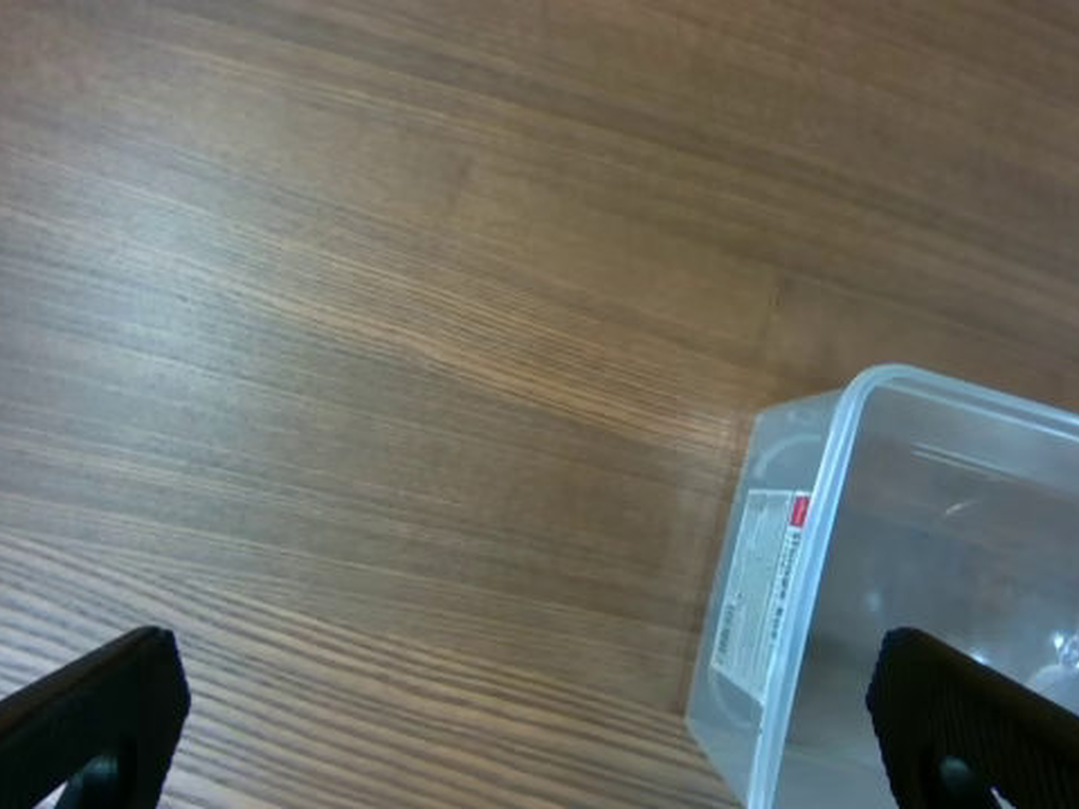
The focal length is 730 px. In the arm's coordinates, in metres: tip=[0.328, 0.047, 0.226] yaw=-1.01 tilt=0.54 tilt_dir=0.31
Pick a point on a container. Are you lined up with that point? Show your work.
Container: pixel (954, 513)
Spot straight below the gripper: (453, 517)
Gap right in the image ~ 0.254 m
Gap up in the image ~ 0.000 m
Image right, in the arm's axes = (cos(yaw), sin(yaw)) = (cos(-1.01), sin(-1.01)) = (0.532, -0.847)
Image up, in the arm's axes = (-sin(yaw), cos(yaw)) = (0.847, 0.532)
Move = gap right * image right + gap up * image up = 0.254 * (0.532, -0.847) + 0.000 * (0.847, 0.532) = (0.135, -0.215) m
Target = tip + move = (0.328, 0.047) + (0.135, -0.215) = (0.463, -0.168) m
Length of the move = sqrt(0.135**2 + (-0.215)**2) = 0.254 m
Lined up (within 0.02 m)? 0.254 >= 0.02, so no
